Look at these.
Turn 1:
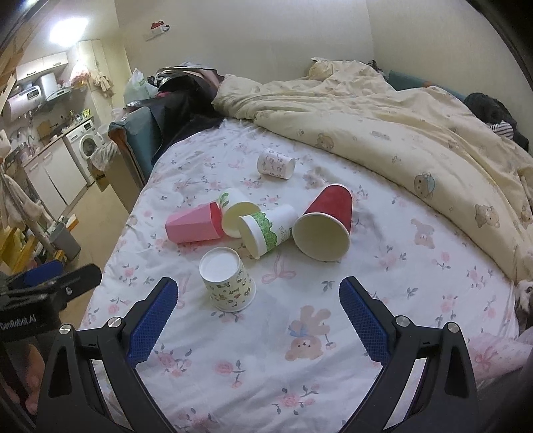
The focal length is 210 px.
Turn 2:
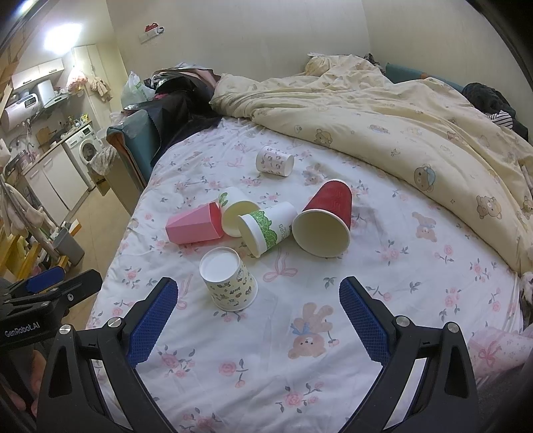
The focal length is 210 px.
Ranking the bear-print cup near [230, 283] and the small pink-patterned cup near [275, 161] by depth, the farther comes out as the small pink-patterned cup.
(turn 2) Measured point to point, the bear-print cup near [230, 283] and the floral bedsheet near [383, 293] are twenty-one centimetres apart.
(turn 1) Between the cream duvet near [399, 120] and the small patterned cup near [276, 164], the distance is forty-seven centimetres.
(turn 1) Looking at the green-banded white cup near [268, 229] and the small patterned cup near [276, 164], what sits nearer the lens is the green-banded white cup.
